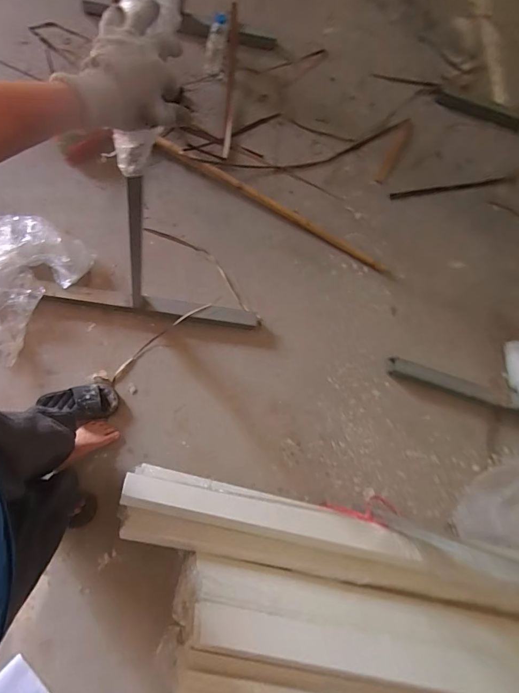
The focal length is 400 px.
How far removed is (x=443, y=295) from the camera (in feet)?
4.900

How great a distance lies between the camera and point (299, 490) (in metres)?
1.289

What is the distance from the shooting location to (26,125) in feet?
1.043

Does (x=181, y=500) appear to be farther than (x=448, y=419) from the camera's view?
No

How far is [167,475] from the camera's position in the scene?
109.8 cm

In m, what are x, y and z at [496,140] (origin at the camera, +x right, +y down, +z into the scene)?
(0.819, -0.761, 1.606)

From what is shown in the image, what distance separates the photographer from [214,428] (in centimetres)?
128.2

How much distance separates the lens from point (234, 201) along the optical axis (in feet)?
4.534

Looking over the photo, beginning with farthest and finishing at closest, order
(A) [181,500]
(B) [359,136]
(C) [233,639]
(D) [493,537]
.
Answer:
(B) [359,136] → (D) [493,537] → (A) [181,500] → (C) [233,639]

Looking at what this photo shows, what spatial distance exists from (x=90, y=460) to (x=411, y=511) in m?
0.978

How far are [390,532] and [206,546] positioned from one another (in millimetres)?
469

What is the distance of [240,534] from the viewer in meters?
1.046

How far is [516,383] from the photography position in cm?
143.3

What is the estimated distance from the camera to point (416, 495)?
1.383 metres

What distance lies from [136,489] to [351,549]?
1.793 ft

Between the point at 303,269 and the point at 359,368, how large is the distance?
0.370 metres

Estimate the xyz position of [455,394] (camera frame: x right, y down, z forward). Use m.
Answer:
(0.579, 0.134, 1.421)

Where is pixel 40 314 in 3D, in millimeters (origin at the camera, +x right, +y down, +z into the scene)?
(-709, -106, 1159)

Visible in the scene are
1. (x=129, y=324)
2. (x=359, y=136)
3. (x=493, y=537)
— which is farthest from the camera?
(x=359, y=136)

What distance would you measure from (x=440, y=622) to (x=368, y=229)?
1141 mm

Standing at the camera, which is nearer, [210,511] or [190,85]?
[210,511]

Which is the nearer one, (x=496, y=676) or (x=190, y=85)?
(x=496, y=676)

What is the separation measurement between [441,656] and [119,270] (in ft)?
4.233
